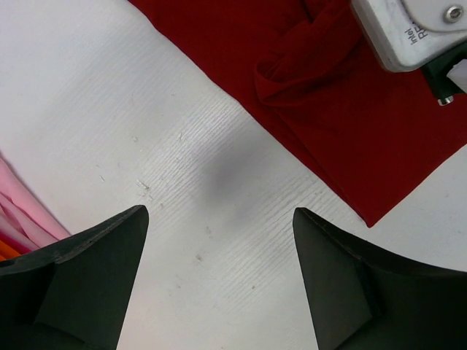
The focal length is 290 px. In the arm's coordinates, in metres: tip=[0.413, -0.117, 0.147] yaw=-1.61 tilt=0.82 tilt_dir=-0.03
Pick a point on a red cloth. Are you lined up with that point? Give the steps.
Red cloth: at (367, 127)
Where the gripper would land if lowered straight down: (225, 188)
Error right in the image: about 0.123 m
Error up in the image: about 0.057 m
Image right, in the arm's axes = (cos(yaw), sin(yaw)) = (cos(-1.61), sin(-1.61)) = (-0.039, -0.999)
Image up, in the arm's axes = (-sin(yaw), cos(yaw)) = (0.999, -0.039)
Move = error right * image right + error up * image up = 0.123 * (-0.039, -0.999) + 0.057 * (0.999, -0.039) = (0.052, -0.125) m
New position = tip + move = (0.413, -0.117) + (0.052, -0.125) = (0.465, -0.242) m
Length of the move = sqrt(0.052^2 + (-0.125)^2) = 0.135 m
Lined up (within 0.02 m)? 0.135 >= 0.02, so no
